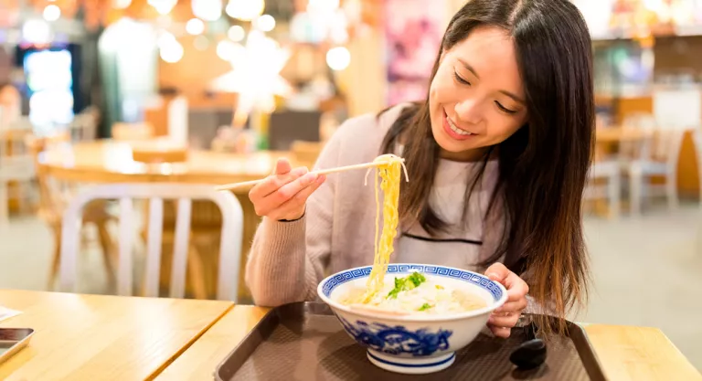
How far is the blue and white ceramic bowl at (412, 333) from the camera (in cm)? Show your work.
Edge pixels: (318, 295), (508, 295)
True size ~ 28.4 cm
Apparent size = 508 - 318 = 190 px
Focal length ~ 650 px
Distance from the camera = focal length * true size / apparent size = 650 * 28.4 / 190 = 97.2 cm
